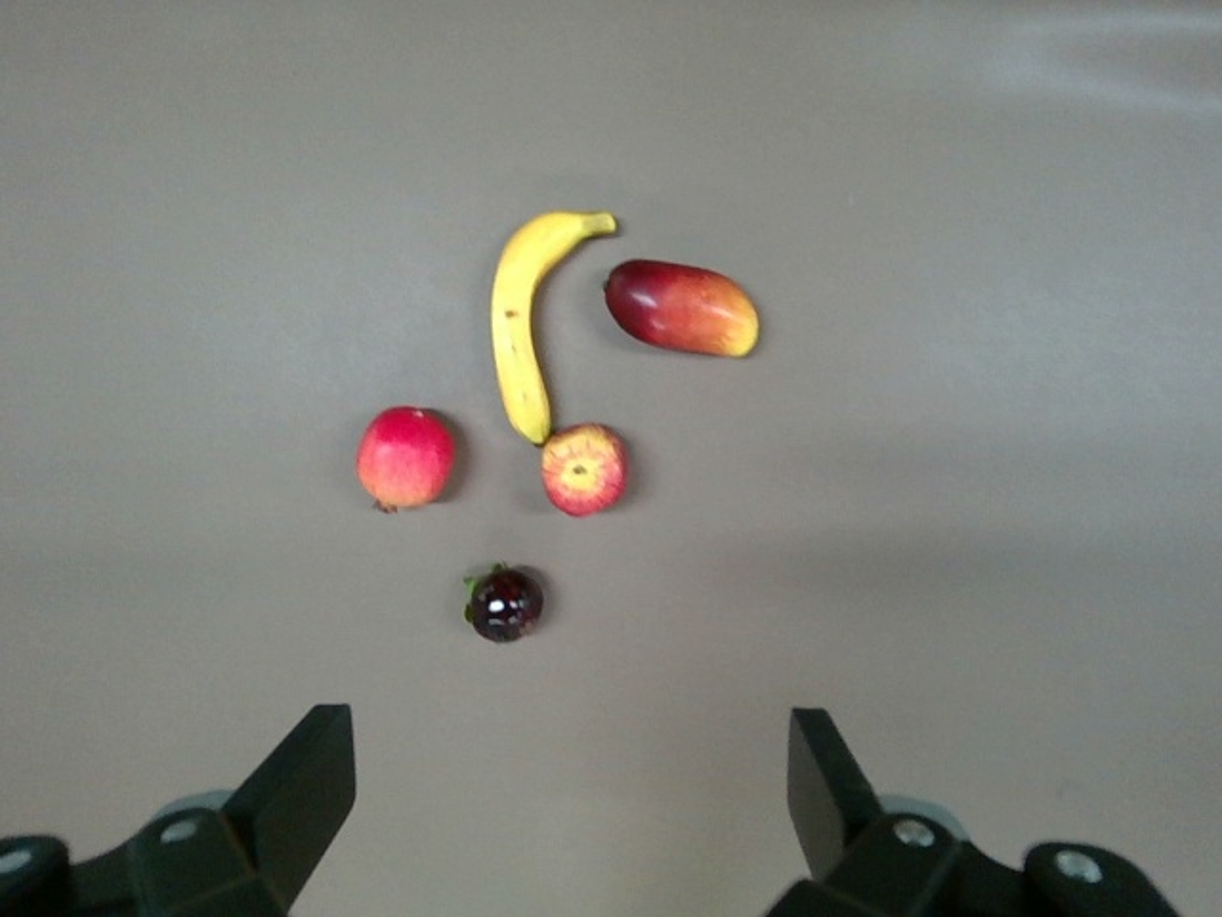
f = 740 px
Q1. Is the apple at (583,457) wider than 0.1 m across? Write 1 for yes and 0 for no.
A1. 0

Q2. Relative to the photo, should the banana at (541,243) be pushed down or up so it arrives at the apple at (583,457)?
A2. Down.

